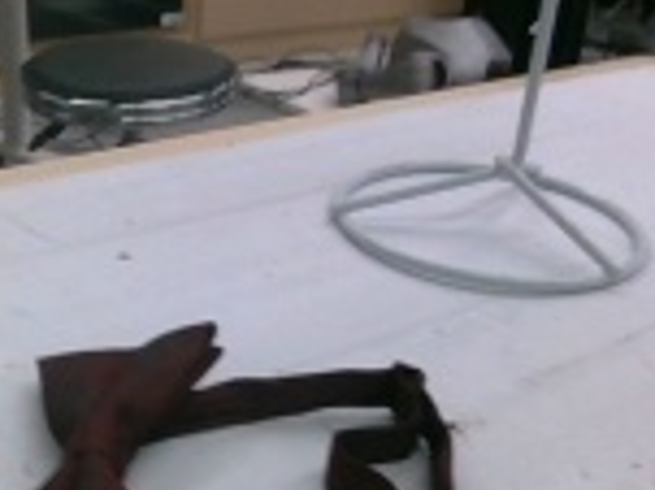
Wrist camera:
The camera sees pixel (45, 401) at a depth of 26.1 cm.
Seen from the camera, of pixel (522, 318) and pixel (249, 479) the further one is pixel (522, 318).
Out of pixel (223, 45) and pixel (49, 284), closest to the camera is pixel (49, 284).
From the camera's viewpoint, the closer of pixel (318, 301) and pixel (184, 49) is pixel (318, 301).
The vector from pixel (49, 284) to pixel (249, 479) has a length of 13.2 cm.
